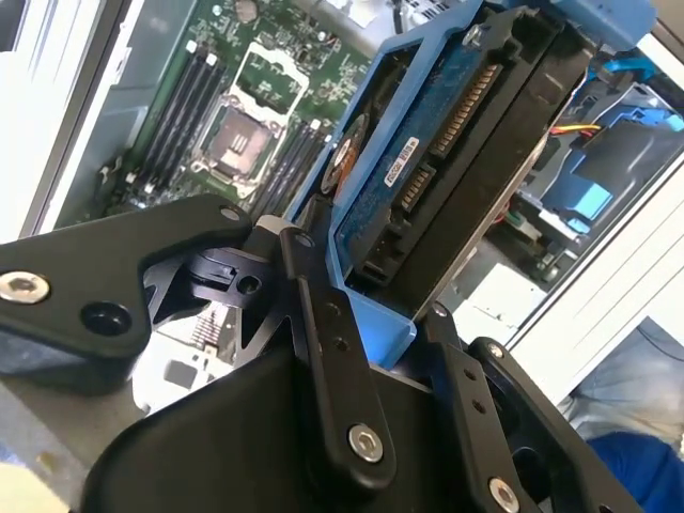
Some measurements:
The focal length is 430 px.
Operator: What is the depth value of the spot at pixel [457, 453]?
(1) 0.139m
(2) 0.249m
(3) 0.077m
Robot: (3) 0.077m
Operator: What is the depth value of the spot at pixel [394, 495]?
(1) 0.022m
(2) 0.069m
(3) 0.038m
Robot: (2) 0.069m
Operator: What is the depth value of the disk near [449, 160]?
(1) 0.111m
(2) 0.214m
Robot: (1) 0.111m
